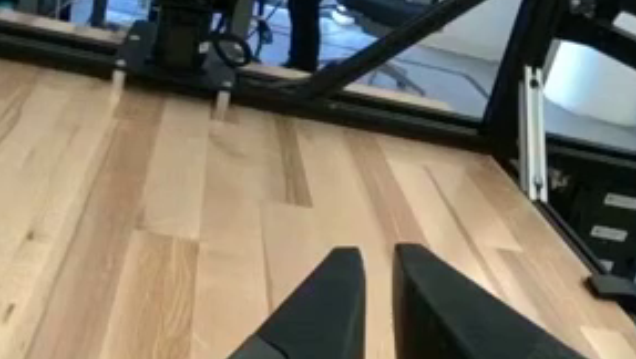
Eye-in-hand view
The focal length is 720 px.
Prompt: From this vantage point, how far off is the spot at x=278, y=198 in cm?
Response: 58.1 cm

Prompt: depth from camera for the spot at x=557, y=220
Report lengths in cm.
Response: 67.7 cm

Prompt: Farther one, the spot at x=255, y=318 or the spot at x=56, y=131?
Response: the spot at x=56, y=131

